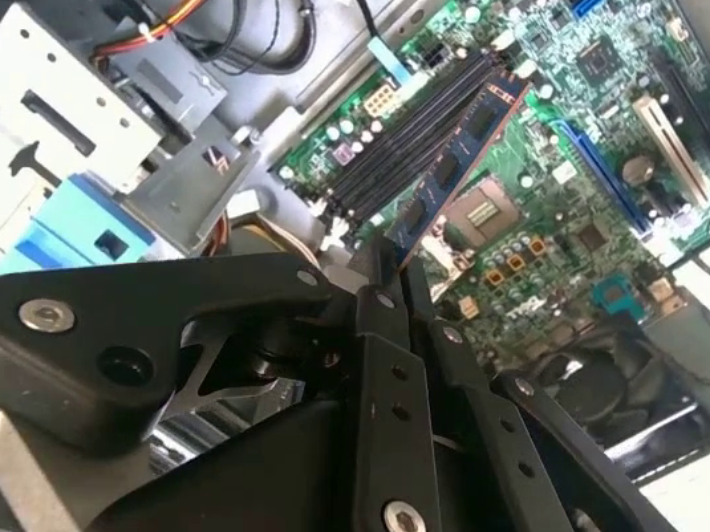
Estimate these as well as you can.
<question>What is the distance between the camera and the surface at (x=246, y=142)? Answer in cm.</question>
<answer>roughly 34.4cm</answer>
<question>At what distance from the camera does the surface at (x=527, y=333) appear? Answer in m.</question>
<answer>roughly 0.409m</answer>
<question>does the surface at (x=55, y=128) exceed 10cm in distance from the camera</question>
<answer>yes</answer>
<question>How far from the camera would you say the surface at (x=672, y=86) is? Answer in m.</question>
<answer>roughly 0.318m</answer>
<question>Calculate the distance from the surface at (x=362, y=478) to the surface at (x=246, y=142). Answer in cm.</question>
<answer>roughly 30.8cm</answer>
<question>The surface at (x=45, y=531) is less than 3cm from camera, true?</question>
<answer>no</answer>
